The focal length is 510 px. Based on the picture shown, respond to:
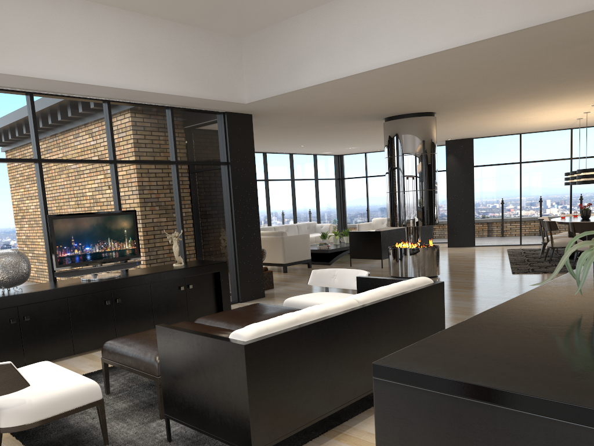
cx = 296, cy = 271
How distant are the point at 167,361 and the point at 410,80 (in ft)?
14.8

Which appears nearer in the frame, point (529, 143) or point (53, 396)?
point (53, 396)

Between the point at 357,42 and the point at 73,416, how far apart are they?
4.47 meters

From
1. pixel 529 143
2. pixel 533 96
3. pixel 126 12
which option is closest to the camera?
pixel 126 12

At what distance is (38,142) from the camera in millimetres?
5450

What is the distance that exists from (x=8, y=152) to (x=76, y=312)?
5.93 feet

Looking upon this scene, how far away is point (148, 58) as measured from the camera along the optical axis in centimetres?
567

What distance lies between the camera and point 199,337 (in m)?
2.75

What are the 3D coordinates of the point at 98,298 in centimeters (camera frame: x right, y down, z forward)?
(-207, 27, 534)

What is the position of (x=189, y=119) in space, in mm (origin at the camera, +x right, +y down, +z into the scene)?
(-1435, -2047, 6868)

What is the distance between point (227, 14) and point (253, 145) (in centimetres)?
194

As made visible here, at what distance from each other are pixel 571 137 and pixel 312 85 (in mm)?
8809

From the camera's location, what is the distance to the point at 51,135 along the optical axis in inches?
220

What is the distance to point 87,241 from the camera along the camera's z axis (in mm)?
5449

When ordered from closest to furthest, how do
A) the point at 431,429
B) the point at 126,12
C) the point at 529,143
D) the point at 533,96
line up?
the point at 431,429 < the point at 126,12 < the point at 533,96 < the point at 529,143

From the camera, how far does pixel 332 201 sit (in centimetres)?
1529

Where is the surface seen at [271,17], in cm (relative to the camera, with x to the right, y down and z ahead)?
(-30, -300, 603)

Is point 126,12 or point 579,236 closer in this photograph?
point 579,236

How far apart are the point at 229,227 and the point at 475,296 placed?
3.58m

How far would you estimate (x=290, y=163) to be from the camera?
13.9 m

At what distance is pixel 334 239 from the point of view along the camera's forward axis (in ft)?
40.4

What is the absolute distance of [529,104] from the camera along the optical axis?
27.0 ft

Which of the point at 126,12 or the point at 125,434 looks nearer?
the point at 125,434
